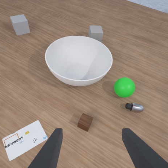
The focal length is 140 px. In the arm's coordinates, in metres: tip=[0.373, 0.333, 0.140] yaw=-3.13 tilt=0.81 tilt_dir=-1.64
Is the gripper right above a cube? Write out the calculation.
Cube: pixel (85, 122)
Going straight down, the gripper lands at: (78, 167)
Offset right in the image ≈ 0.012 m
Offset up in the image ≈ 0.088 m
Image right, in the arm's axes = (cos(yaw), sin(yaw)) = (cos(-3.13), sin(-3.13)) = (-1.000, -0.012)
Image up, in the arm's axes = (-sin(yaw), cos(yaw)) = (0.012, -1.000)
Move = offset right × image right + offset up × image up = 0.012 × (-1.000, -0.012) + 0.088 × (0.012, -1.000) = (-0.011, -0.088) m
Goal = tip + move = (0.373, 0.333) + (-0.011, -0.088) = (0.362, 0.245) m
Distance to move = √((-0.011)² + (-0.088)²) = 0.089 m
Lined up (within 0.02 m)? 0.089 ≥ 0.02, so no
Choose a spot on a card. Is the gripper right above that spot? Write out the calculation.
Card: pixel (24, 140)
Going straight down, the gripper lands at: (78, 167)
Offset right in the image ≈ -0.122 m
Offset up in the image ≈ 0.053 m
Image right, in the arm's axes = (cos(yaw), sin(yaw)) = (cos(-3.13), sin(-3.13)) = (-1.000, -0.012)
Image up, in the arm's axes = (-sin(yaw), cos(yaw)) = (0.012, -1.000)
Move = offset right × image right + offset up × image up = -0.122 × (-1.000, -0.012) + 0.053 × (0.012, -1.000) = (0.123, -0.052) m
Goal = tip + move = (0.373, 0.333) + (0.123, -0.052) = (0.496, 0.281) m
Distance to move = √(0.123² + (-0.052)²) = 0.134 m
Lined up (within 0.02 m)? 0.134 ≥ 0.02, so no
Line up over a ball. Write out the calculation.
Ball: pixel (124, 87)
Going straight down, the gripper lands at: (78, 167)
Offset right in the image ≈ 0.115 m
Offset up in the image ≈ 0.178 m
Image right, in the arm's axes = (cos(yaw), sin(yaw)) = (cos(-3.13), sin(-3.13)) = (-1.000, -0.012)
Image up, in the arm's axes = (-sin(yaw), cos(yaw)) = (0.012, -1.000)
Move = offset right × image right + offset up × image up = 0.115 × (-1.000, -0.012) + 0.178 × (0.012, -1.000) = (-0.113, -0.179) m
Goal = tip + move = (0.373, 0.333) + (-0.113, -0.179) = (0.260, 0.154) m
Distance to move = √((-0.113)² + (-0.179)²) = 0.212 m
Lined up before the move (within 0.02 m)? 0.212 ≥ 0.02, so no
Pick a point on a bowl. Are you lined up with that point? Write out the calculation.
Bowl: pixel (78, 60)
Going straight down, the gripper lands at: (78, 167)
Offset right in the image ≈ -0.003 m
Offset up in the image ≈ 0.317 m
Image right, in the arm's axes = (cos(yaw), sin(yaw)) = (cos(-3.13), sin(-3.13)) = (-1.000, -0.012)
Image up, in the arm's axes = (-sin(yaw), cos(yaw)) = (0.012, -1.000)
Move = offset right × image right + offset up × image up = -0.003 × (-1.000, -0.012) + 0.317 × (0.012, -1.000) = (0.007, -0.317) m
Goal = tip + move = (0.373, 0.333) + (0.007, -0.317) = (0.380, 0.016) m
Distance to move = √(0.007² + (-0.317)²) = 0.317 m
Lined up (within 0.02 m)? 0.317 ≥ 0.02, so no
